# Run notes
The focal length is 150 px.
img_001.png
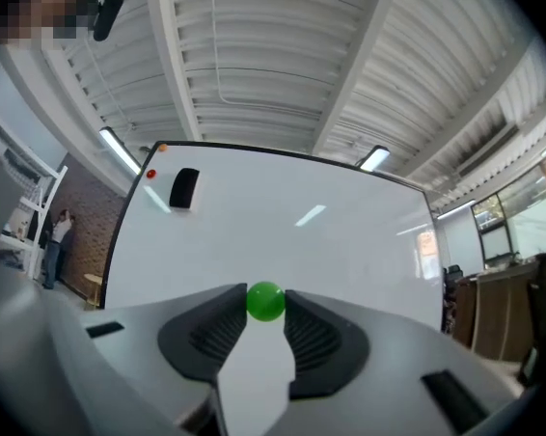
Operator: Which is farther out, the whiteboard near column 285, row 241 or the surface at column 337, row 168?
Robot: The surface at column 337, row 168
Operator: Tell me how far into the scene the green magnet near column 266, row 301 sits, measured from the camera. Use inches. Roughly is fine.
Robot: 4 in
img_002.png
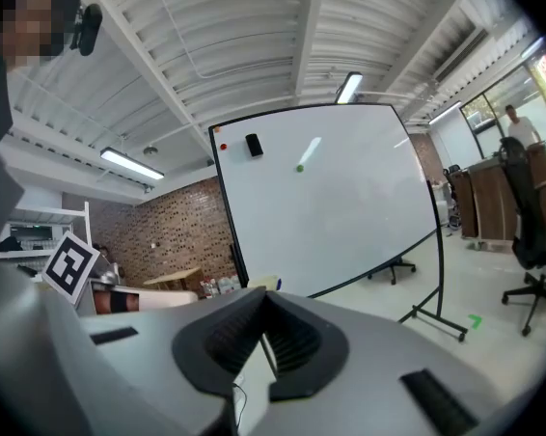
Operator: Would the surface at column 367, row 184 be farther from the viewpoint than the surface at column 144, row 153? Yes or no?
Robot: No
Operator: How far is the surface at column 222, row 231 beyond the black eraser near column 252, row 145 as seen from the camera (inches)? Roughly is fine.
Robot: 85 in
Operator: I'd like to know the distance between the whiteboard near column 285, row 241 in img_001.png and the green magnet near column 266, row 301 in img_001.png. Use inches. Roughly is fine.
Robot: 9 in
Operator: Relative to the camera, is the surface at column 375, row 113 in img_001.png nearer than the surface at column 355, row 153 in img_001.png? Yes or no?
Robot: Yes
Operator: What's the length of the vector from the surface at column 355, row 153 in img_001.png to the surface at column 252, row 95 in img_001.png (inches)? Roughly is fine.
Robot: 62 in
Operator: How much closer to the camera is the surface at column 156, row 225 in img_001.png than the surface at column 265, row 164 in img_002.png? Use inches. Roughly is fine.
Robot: 13 in
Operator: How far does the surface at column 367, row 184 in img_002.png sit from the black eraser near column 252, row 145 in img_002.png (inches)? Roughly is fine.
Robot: 23 in
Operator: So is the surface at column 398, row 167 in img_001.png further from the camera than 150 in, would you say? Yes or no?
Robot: No
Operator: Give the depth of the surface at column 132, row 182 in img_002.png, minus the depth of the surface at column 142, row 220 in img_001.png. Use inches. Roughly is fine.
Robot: 83 in
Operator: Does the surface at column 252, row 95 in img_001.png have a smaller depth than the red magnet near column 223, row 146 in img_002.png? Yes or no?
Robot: No
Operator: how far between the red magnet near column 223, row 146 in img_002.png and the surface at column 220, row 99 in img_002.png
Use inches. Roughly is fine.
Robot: 65 in
